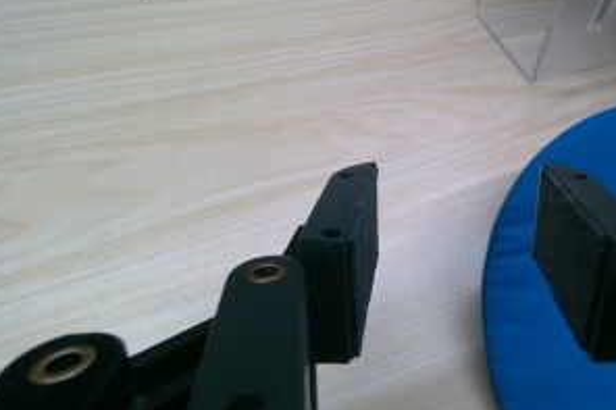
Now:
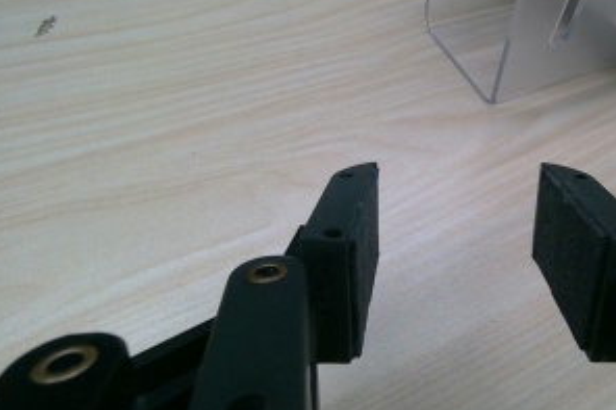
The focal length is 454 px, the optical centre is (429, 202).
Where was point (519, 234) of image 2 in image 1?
hidden
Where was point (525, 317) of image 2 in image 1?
hidden
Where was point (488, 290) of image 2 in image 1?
hidden
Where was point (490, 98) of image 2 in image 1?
[530, 77]
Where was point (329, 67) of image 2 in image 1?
[390, 41]
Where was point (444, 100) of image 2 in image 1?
[490, 75]
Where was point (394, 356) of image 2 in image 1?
[441, 273]
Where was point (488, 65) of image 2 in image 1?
[530, 49]
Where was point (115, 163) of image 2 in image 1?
[209, 103]
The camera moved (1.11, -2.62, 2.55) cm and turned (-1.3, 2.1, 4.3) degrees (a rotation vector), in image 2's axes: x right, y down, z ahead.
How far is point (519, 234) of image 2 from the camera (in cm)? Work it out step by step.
In image 1: hidden, so can't triangulate
Depth by eye: about 17.0 cm
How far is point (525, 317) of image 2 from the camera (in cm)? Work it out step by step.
In image 1: hidden, so can't triangulate
Depth by eye: about 15.2 cm
